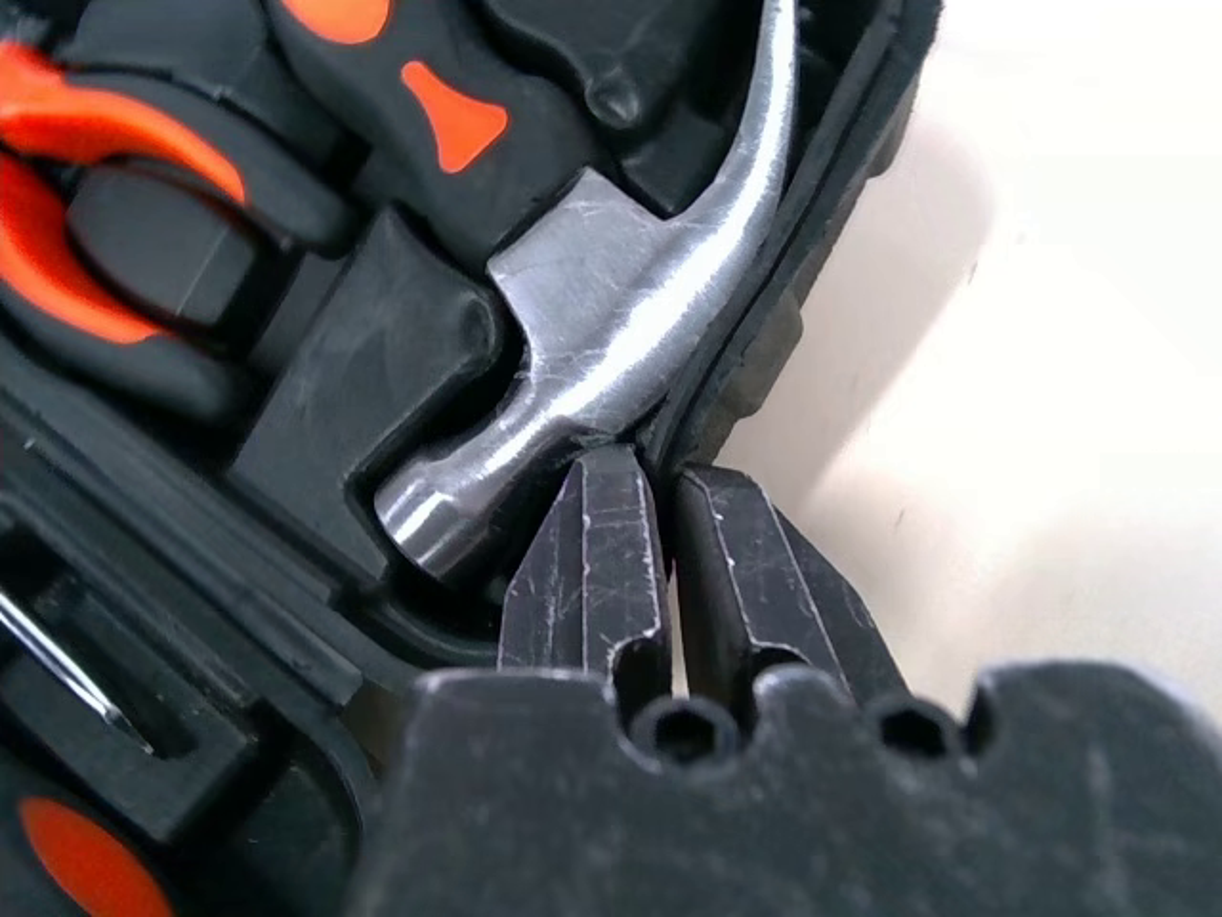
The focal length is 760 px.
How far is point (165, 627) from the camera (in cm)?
11.7
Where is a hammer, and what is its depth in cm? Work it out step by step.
Location: (631, 304)
Edges: (542, 218), (683, 366)
Size in pixels = √((683 - 542)² + (366 - 218)²) = 204 px
Physical size ≈ 3.0 cm
Distance from the camera = focal length × physical size / size in pixels = 760 × 3.0 / 204 = 11.2 cm
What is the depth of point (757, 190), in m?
0.104
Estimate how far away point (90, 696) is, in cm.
12.1
